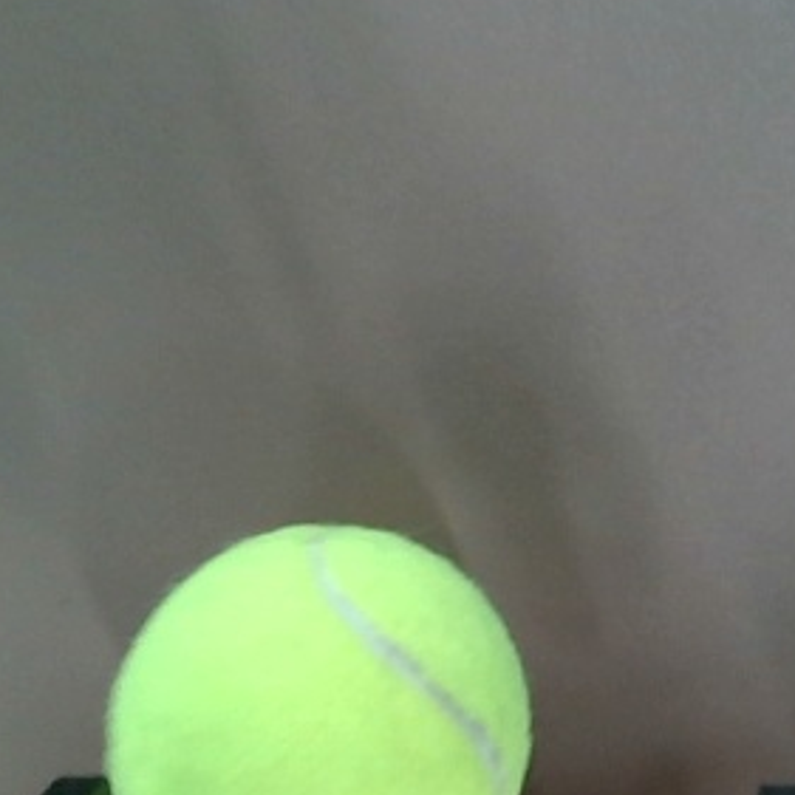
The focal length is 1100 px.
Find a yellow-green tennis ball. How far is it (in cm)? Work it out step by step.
Position in the image: (318, 711)
Edges: (108, 741), (530, 741)
Apparent size = 530 - 108 = 422 px
Physical size ~ 6.6 cm
Distance from the camera = focal length * physical size / apparent size = 1100 * 6.6 / 422 = 17.2 cm
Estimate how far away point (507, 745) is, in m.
0.173
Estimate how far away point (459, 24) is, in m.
0.187
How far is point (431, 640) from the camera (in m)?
0.166
